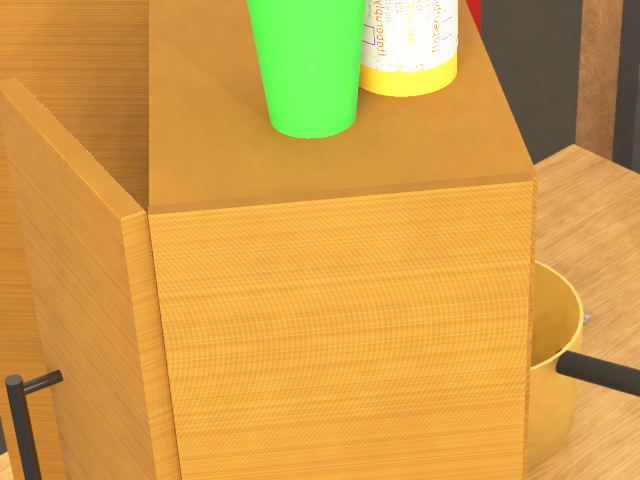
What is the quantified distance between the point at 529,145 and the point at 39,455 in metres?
1.875

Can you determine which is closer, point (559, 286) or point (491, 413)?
point (491, 413)

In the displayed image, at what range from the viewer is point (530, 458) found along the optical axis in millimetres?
1364

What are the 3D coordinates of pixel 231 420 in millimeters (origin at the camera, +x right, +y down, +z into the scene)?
(-48, 98, 826)

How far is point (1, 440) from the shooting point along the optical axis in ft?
7.778

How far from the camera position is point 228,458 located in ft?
2.757

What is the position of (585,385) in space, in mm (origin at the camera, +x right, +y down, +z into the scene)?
(254, 139, 1462)

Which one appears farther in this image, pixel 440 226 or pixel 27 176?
pixel 27 176

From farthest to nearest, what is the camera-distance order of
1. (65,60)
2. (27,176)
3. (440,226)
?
(65,60) → (27,176) → (440,226)

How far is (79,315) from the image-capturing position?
875 millimetres

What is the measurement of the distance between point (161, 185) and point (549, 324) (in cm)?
75.1

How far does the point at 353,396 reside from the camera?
82.5 centimetres

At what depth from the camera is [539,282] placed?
4.733 feet

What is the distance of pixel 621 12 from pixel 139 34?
1.427m

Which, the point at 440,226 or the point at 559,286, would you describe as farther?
the point at 559,286

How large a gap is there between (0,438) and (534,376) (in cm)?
127.9

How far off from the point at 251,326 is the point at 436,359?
0.336 ft

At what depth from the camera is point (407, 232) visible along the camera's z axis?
76.9 centimetres

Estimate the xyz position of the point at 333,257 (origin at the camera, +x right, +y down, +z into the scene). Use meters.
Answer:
(0.007, 0.009, 0.773)

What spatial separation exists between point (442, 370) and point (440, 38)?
0.179m

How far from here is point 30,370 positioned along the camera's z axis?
1278 mm

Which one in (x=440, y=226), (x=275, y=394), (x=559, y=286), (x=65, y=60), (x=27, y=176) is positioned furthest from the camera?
(x=559, y=286)

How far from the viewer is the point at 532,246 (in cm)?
78.6
